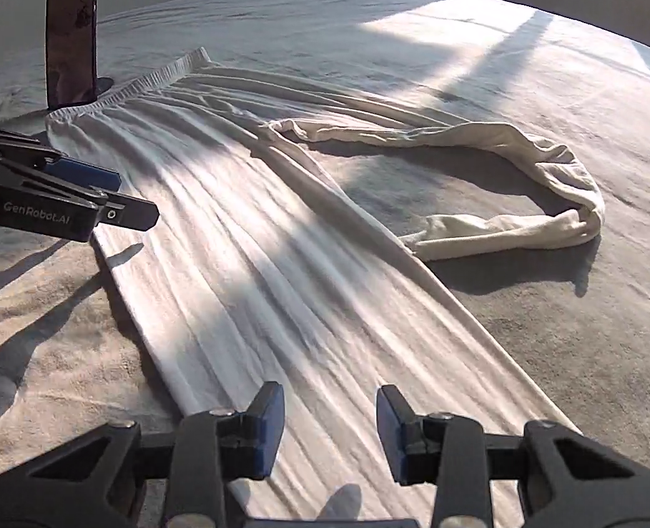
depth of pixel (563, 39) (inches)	34.2
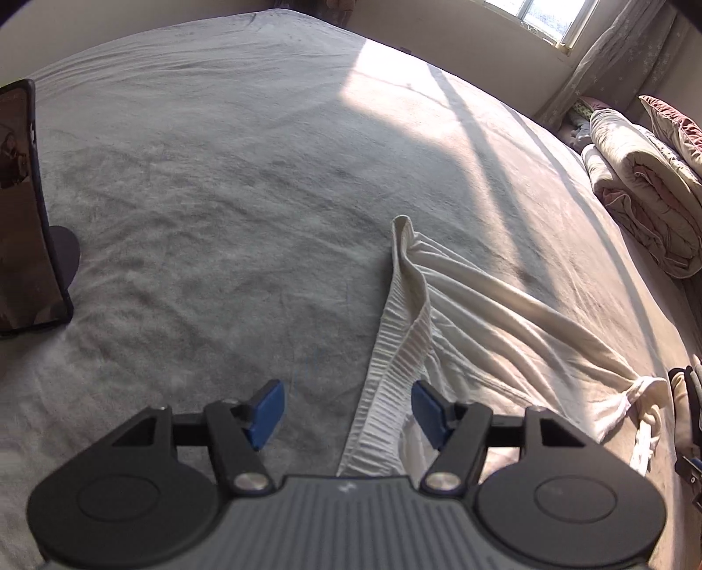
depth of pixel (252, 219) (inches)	10.3
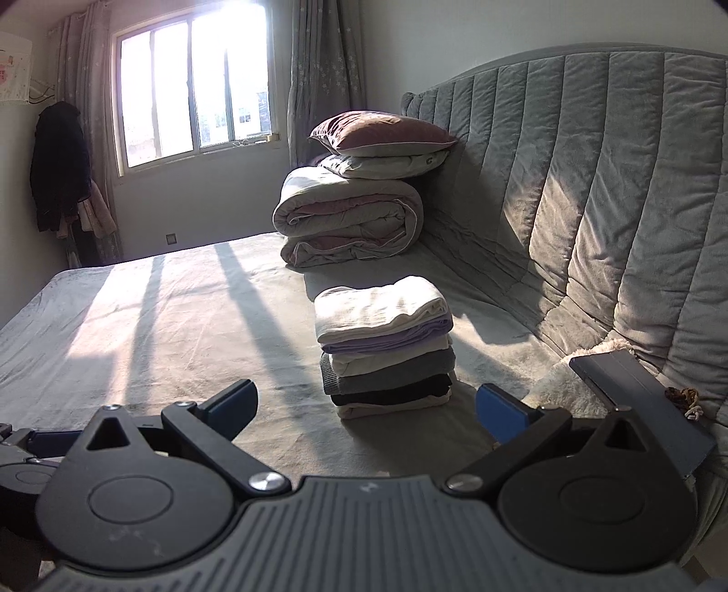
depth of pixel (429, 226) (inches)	46.7
